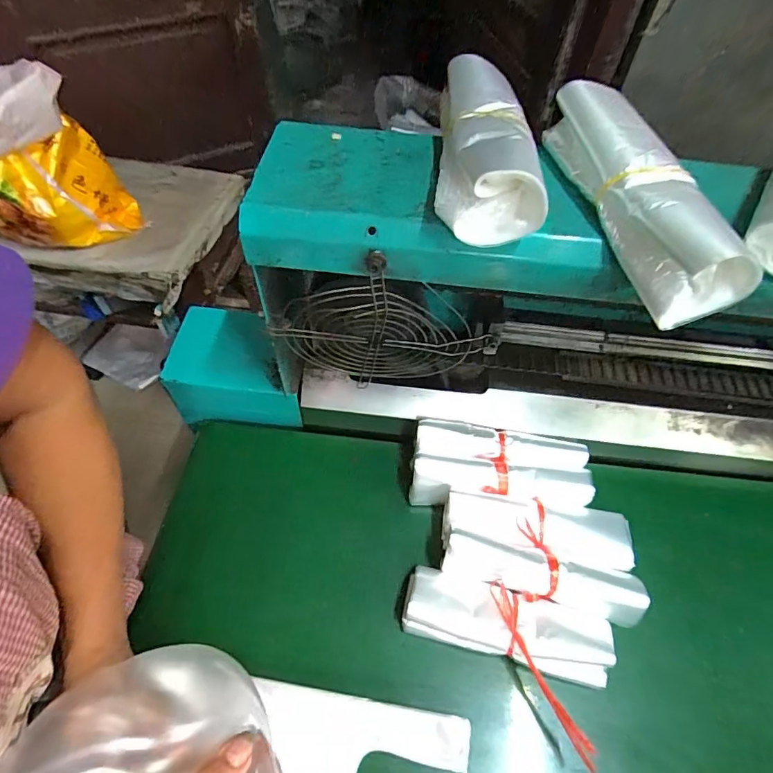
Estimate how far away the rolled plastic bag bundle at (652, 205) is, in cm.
33.7
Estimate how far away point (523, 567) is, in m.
0.482
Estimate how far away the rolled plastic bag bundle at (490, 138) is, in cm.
36.8
